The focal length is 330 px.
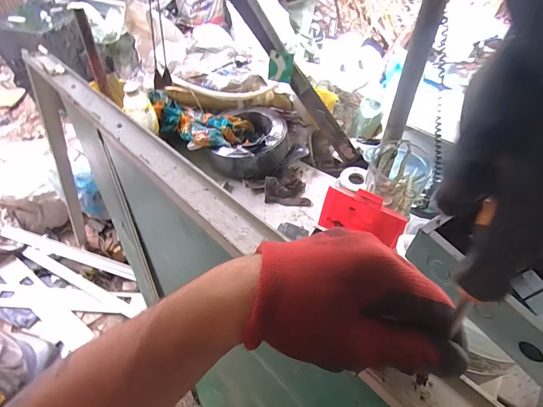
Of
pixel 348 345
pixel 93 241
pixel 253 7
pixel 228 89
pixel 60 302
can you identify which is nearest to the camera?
pixel 348 345

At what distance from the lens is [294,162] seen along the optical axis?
1108mm

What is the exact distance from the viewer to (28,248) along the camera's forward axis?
5.659ft

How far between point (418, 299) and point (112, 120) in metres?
0.522

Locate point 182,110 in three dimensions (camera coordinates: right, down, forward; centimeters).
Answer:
(-30.4, -31.6, 114.5)

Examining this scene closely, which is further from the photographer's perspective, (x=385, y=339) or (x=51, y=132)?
(x=51, y=132)

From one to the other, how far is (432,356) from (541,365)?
1.123ft

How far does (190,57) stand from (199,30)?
1.516 metres

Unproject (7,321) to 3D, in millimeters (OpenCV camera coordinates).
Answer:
(-1175, 524, 1499)

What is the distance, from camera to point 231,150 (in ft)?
3.377

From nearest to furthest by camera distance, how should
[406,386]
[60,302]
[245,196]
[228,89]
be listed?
[406,386] → [245,196] → [228,89] → [60,302]

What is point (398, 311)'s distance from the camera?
0.611 ft

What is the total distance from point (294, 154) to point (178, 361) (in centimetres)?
95.7

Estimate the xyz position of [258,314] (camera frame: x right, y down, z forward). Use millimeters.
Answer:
(-7, 62, 186)

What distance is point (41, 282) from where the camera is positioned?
159.0 cm

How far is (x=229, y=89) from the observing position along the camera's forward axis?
1142 millimetres

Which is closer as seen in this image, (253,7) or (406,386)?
(406,386)

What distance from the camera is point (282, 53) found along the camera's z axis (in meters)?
0.912

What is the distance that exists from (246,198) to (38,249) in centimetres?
135.3

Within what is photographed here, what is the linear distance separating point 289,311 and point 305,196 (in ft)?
2.832

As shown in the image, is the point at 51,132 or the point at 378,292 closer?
the point at 378,292

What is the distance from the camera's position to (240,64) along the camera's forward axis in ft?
3.821

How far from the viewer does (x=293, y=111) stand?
1.111 meters
